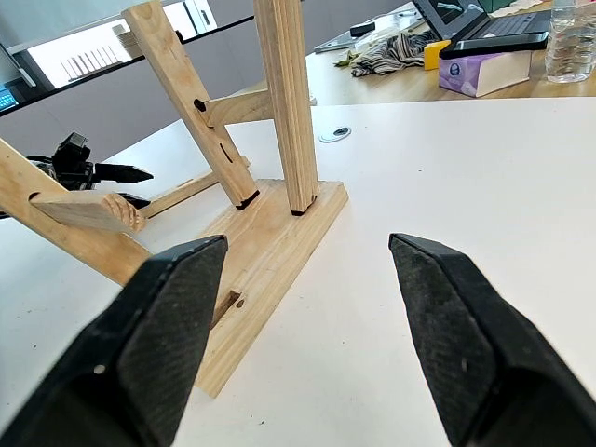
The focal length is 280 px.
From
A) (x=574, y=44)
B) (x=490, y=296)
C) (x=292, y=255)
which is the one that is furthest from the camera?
(x=574, y=44)

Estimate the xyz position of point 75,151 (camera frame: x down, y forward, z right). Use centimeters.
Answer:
(-11.0, 38.4, -31.0)

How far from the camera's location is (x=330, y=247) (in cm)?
29.2

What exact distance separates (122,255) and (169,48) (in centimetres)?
20.9

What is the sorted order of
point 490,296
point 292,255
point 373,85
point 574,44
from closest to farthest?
point 490,296 → point 292,255 → point 574,44 → point 373,85

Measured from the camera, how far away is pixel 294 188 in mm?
279

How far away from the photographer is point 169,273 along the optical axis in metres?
0.067

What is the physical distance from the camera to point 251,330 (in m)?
0.230

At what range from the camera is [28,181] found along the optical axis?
19.7 centimetres

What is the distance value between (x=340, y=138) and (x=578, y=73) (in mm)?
365

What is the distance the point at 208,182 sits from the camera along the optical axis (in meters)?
0.488

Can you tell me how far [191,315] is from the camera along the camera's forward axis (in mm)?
75

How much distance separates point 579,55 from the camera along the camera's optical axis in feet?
1.298

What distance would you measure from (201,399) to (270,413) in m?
0.060

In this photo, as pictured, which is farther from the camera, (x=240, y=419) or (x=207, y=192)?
(x=207, y=192)

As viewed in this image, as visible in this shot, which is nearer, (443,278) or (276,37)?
(443,278)

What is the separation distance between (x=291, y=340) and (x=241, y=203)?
190 millimetres

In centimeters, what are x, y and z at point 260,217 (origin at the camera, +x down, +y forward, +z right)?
(-1.8, 32.5, -5.0)

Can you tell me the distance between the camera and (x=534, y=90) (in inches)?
17.33

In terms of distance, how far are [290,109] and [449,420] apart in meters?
0.228

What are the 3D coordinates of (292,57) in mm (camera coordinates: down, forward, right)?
(-135, 218, -9)

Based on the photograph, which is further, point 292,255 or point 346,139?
point 346,139

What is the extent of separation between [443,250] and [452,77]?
1.917ft
